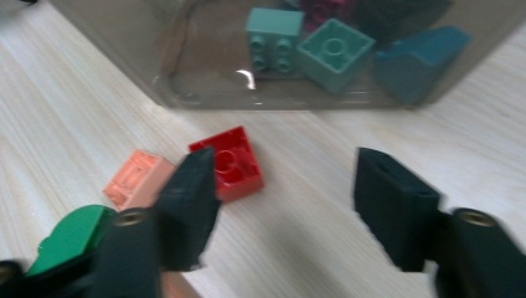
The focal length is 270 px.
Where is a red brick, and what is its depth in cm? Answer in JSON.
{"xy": [230, 163], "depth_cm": 14.4}
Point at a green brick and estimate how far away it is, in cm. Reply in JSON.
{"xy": [66, 239], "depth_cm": 12.3}
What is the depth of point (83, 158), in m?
0.177
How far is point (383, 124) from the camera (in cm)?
16.5
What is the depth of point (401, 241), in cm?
7.1
